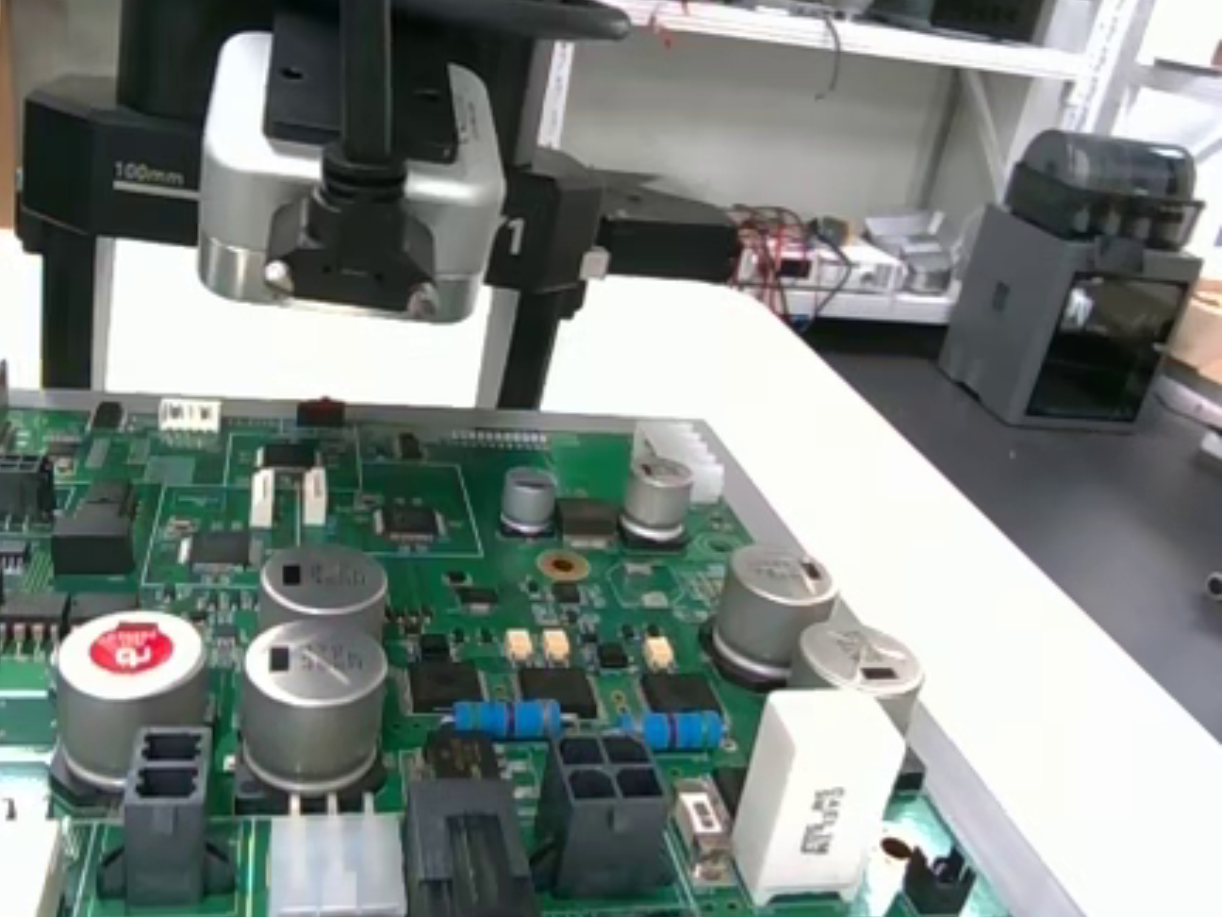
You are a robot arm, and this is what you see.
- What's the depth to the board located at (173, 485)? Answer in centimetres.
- 21.6 cm from the camera.
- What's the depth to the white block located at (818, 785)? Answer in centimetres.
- 13.1 cm from the camera.
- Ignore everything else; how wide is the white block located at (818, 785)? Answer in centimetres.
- 1.7 cm, roughly.
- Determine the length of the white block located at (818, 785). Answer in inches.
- About 1.0 in, I think.
